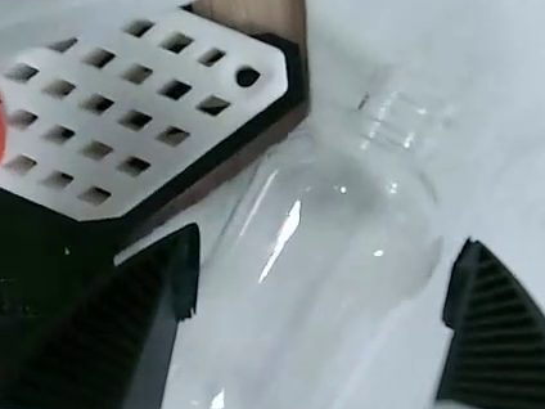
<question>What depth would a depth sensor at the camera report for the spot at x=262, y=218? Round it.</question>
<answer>That's 0.15 m.</answer>
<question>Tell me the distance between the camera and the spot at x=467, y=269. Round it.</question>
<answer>I'd say 0.12 m.</answer>
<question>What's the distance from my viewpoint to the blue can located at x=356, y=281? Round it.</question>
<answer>I don't see a blue can.</answer>
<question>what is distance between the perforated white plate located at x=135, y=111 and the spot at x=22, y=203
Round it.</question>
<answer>Roughly 0.04 m in a straight line.</answer>
